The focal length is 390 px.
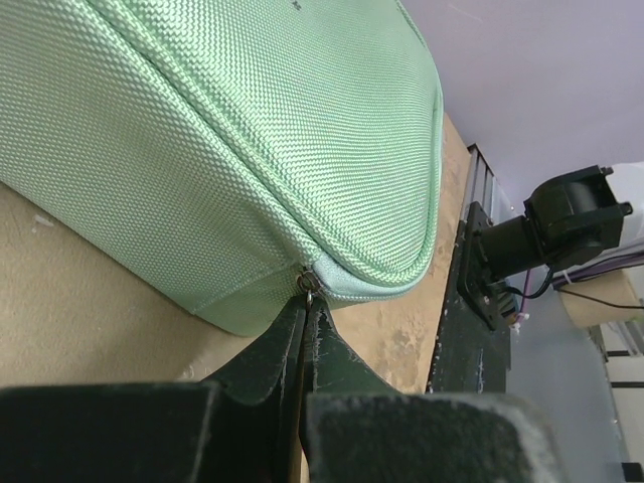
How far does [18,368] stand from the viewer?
122 mm

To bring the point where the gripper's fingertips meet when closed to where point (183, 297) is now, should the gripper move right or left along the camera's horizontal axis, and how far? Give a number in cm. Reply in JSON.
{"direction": "left", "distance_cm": 5.1}

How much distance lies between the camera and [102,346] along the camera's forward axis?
142 mm

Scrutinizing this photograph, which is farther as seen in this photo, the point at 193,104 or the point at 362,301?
the point at 362,301

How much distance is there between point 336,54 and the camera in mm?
164

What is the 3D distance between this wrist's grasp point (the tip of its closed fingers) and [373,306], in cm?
14.3

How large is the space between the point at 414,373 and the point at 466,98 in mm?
536

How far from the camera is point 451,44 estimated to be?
0.626 m

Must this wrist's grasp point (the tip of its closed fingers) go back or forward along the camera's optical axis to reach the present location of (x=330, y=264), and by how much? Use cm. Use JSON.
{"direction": "back", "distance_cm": 2.6}

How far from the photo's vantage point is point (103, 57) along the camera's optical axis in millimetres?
91

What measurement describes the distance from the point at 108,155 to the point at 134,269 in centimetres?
5.5

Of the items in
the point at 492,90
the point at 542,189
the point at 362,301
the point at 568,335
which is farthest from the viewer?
the point at 568,335

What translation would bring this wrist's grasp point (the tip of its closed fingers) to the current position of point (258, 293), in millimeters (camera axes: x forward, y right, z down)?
(-5, -18, -7)

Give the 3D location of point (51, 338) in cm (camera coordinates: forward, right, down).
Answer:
(13.1, -9.3, 3.2)

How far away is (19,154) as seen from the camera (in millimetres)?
121

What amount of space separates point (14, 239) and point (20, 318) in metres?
0.027

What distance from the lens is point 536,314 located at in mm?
581

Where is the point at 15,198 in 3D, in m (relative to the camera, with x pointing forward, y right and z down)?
(0.137, -0.110, -0.016)

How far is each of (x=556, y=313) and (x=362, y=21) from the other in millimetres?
671

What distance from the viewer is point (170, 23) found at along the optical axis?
0.314 feet

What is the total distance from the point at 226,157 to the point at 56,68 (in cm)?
4.6

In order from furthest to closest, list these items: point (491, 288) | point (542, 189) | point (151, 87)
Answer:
point (491, 288) > point (542, 189) > point (151, 87)

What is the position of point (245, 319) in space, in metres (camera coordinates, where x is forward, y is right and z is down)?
(0.166, -0.035, 0.032)

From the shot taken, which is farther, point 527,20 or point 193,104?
point 527,20

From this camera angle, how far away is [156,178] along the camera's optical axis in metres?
0.113

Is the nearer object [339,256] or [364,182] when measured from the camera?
[339,256]

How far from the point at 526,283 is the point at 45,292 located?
576 millimetres
